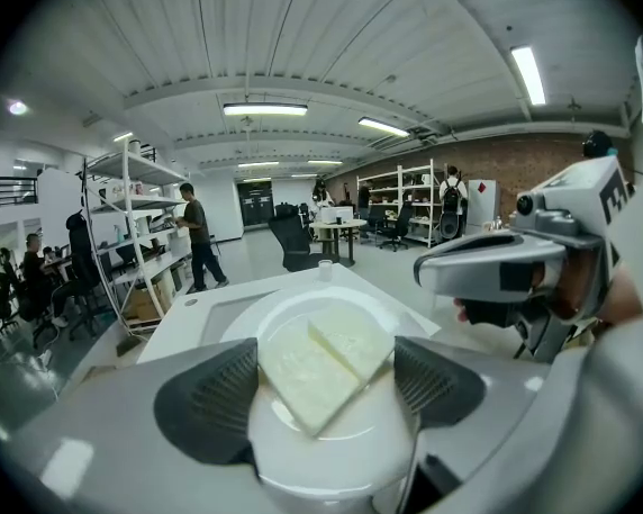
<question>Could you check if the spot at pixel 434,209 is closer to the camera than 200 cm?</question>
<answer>No.</answer>
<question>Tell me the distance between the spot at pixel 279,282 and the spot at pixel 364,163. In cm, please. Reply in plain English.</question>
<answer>Straight-line distance, the spot at pixel 279,282 to the spot at pixel 364,163: 551.6 cm.</answer>
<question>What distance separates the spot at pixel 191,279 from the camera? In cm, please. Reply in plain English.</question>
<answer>The z-distance from the camera to the spot at pixel 191,279 is 218.3 cm.</answer>
